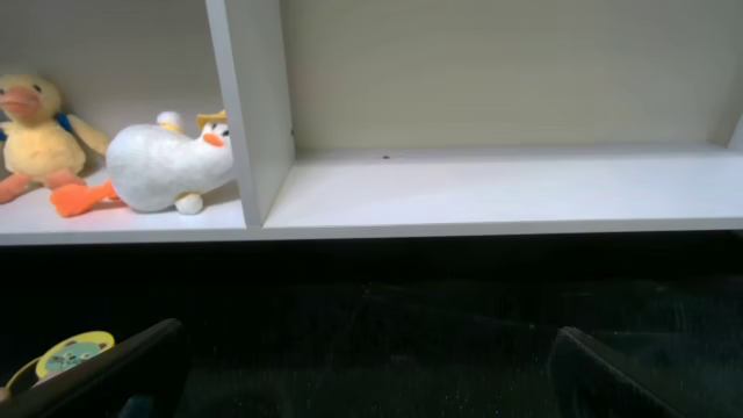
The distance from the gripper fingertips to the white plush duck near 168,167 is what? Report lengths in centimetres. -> about 28.6 centimetres
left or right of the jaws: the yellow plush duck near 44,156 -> left
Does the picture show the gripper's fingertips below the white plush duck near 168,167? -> yes
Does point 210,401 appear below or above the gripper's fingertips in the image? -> below
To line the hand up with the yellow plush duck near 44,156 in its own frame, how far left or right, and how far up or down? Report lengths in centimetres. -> 33.5 centimetres left, 5.7 centimetres down
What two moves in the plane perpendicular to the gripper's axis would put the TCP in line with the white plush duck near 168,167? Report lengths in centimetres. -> 17.4 centimetres left, 4.4 centimetres down
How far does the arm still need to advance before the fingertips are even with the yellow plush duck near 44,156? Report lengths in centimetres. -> about 28.4 centimetres
